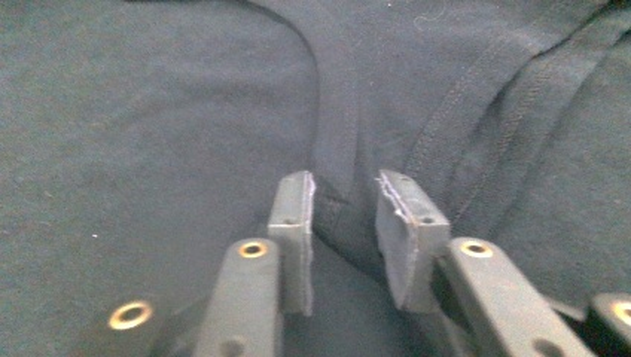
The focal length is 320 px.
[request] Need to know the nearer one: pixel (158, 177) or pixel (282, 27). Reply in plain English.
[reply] That would be pixel (158, 177).
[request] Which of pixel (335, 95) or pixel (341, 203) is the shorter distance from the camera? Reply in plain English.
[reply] Should be pixel (341, 203).
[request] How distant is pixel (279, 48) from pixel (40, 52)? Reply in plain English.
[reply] Roughly 13cm in a straight line.
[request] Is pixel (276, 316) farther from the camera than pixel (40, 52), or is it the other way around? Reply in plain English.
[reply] Pixel (40, 52), by depth.
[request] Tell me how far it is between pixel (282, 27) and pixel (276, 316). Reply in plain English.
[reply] The distance is about 16cm.
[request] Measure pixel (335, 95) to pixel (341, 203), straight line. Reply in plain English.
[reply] Close to 7cm.
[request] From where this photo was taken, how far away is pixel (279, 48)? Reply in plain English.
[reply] Roughly 17cm from the viewpoint.
